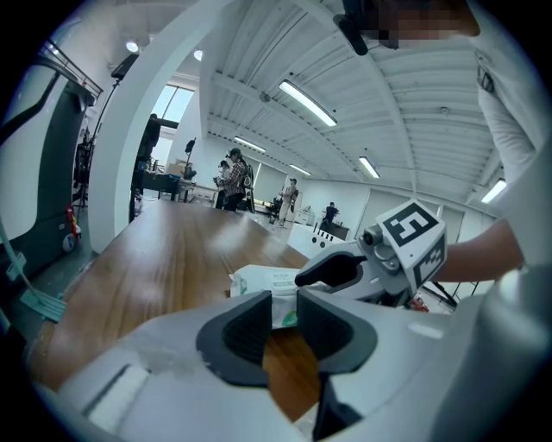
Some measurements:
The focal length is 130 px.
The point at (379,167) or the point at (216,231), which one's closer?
The point at (216,231).
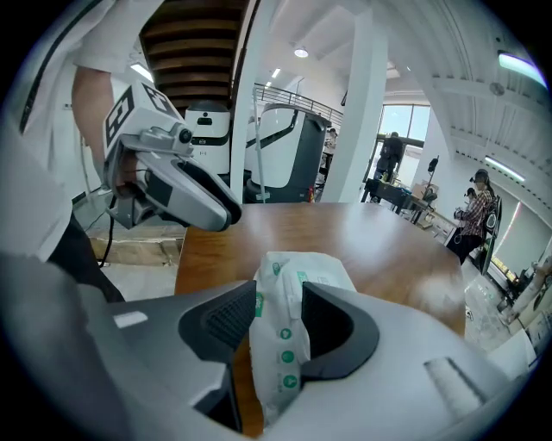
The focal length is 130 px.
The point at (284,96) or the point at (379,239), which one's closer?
The point at (379,239).
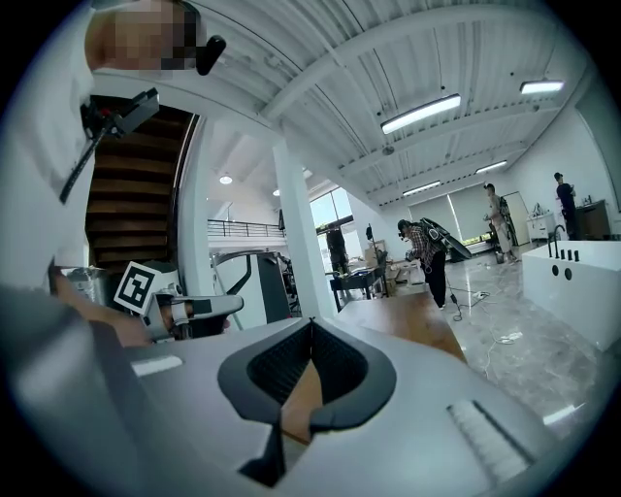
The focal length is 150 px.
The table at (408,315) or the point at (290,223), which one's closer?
The table at (408,315).
